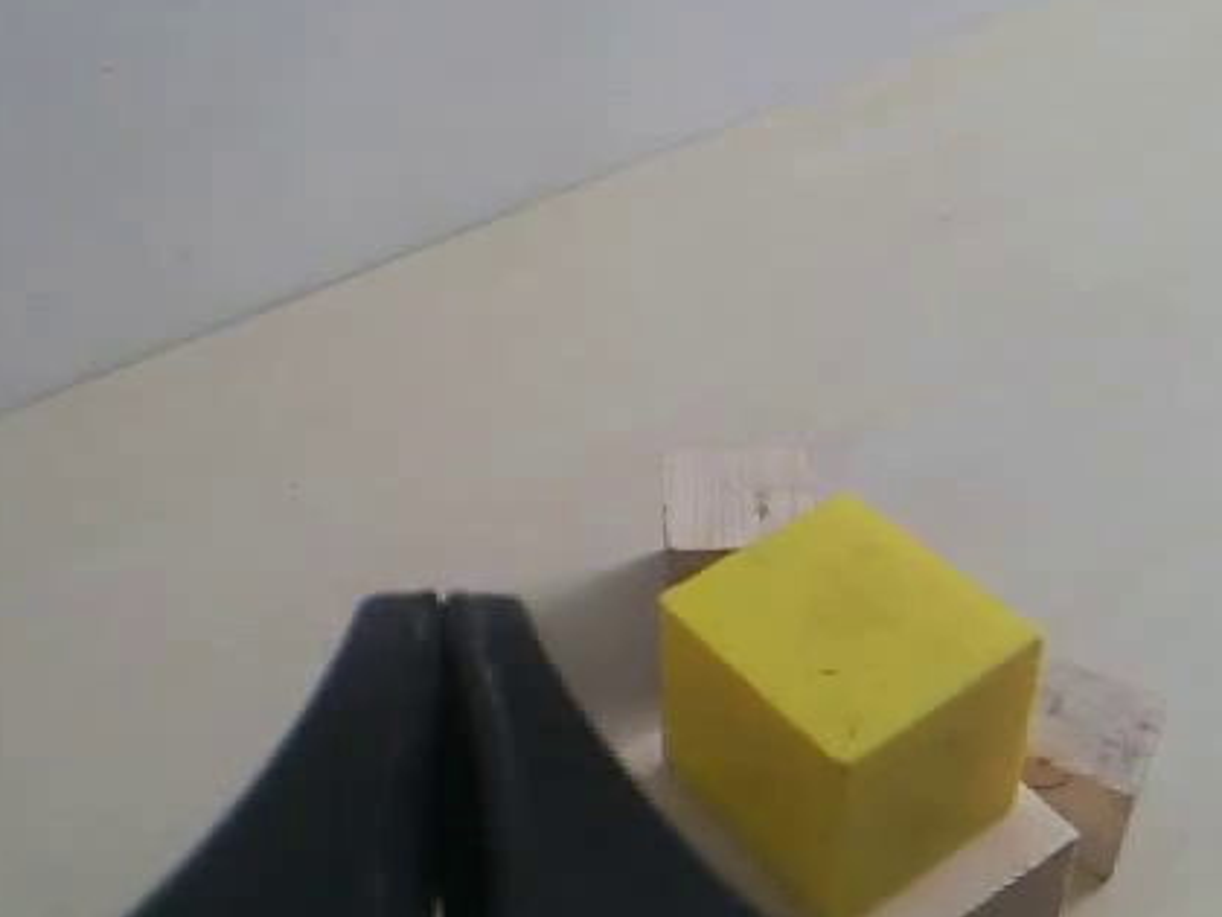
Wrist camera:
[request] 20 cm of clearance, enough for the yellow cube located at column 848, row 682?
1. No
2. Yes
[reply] 2
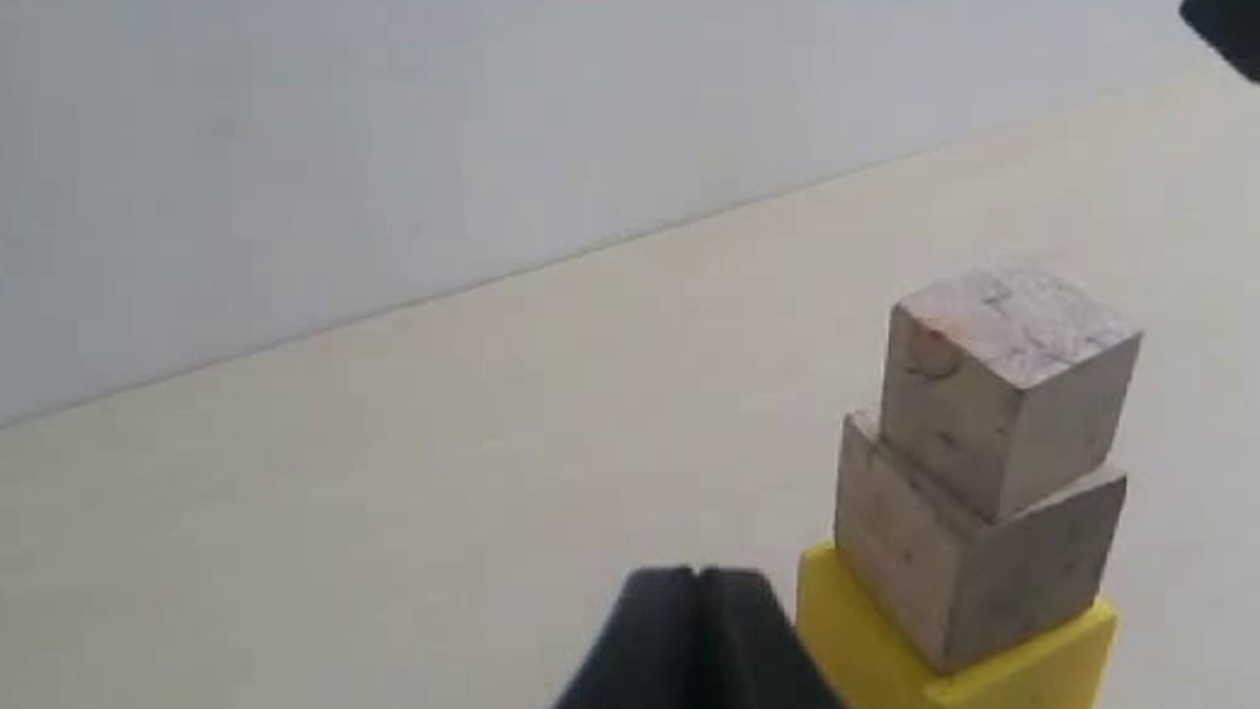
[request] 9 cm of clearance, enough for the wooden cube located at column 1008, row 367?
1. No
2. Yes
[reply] 2
